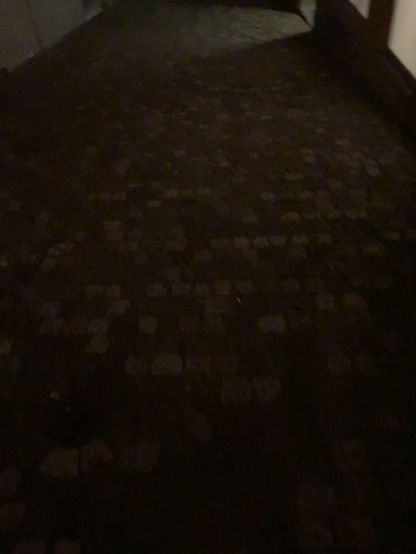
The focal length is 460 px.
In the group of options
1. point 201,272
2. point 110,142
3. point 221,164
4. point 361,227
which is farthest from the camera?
point 110,142

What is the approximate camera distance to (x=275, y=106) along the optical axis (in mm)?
3492

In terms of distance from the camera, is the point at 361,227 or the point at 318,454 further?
the point at 361,227

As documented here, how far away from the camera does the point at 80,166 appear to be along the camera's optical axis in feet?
9.39

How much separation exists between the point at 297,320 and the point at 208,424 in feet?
1.69

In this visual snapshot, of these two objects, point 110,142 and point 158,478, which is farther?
point 110,142

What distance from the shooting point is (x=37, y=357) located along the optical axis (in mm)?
1601

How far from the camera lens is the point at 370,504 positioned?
1.12 meters

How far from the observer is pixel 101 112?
361cm

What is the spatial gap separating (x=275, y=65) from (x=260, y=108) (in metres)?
1.46

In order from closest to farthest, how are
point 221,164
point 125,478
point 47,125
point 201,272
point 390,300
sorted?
1. point 125,478
2. point 390,300
3. point 201,272
4. point 221,164
5. point 47,125

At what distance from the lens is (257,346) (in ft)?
5.12

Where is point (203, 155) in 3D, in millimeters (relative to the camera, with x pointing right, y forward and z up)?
(-21, 2844, 718)

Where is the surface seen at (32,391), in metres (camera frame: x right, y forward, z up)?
(-0.57, 1.50, -0.40)

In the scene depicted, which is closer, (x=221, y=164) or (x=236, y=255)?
(x=236, y=255)

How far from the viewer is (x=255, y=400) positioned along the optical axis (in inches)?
54.6

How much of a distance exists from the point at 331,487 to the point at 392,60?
2.71 metres

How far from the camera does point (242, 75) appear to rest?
430 centimetres

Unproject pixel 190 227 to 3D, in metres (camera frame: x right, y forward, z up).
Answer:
(-0.08, 2.19, 0.21)

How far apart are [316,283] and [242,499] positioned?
0.89 meters

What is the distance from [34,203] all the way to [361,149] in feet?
6.37

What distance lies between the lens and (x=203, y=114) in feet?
11.3

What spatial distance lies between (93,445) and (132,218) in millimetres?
1246
